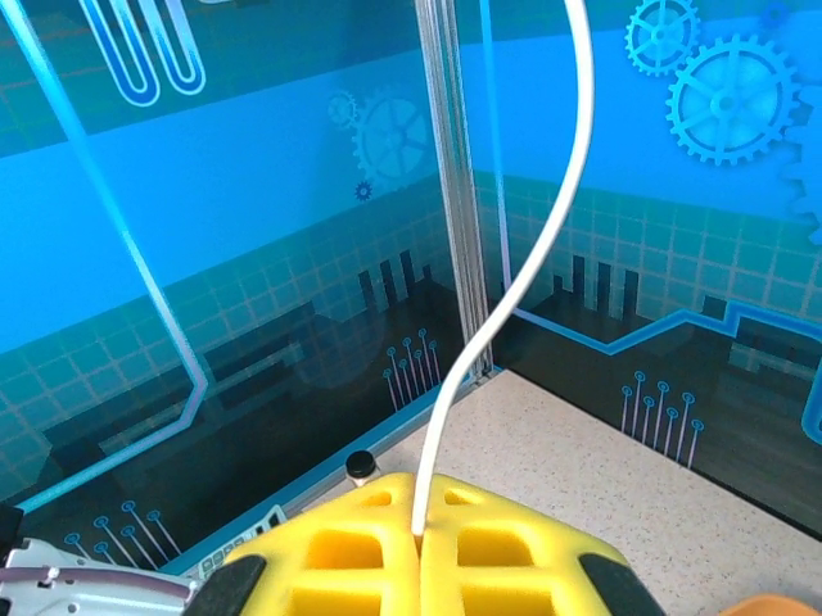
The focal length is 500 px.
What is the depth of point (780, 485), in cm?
64.2
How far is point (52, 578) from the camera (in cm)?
31.6
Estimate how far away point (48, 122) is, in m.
0.514
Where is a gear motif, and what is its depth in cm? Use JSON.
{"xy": [732, 102], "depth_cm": 50.6}
